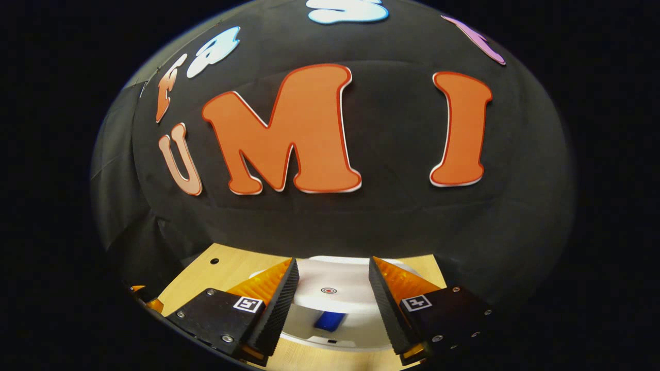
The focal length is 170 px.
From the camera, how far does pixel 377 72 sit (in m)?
0.21

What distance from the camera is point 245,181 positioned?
37.7cm

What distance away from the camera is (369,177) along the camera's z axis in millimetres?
329

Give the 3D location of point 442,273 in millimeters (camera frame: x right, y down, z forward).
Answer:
(460, 389, 476)

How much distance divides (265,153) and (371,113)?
228 millimetres

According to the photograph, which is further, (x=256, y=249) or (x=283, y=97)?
(x=256, y=249)

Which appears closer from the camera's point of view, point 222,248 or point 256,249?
point 256,249

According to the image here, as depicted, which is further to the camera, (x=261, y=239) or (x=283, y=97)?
(x=261, y=239)

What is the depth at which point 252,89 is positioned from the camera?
0.804ft

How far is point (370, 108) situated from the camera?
250 millimetres

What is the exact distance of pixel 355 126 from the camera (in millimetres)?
273

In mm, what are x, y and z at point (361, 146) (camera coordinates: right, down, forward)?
(58, -92, 294)

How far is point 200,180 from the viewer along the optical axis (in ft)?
1.36

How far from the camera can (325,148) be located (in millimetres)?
300

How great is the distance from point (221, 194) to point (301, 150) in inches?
12.85

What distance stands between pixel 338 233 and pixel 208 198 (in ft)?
1.52

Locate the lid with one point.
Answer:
(330, 286)

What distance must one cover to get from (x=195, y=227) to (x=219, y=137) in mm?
663
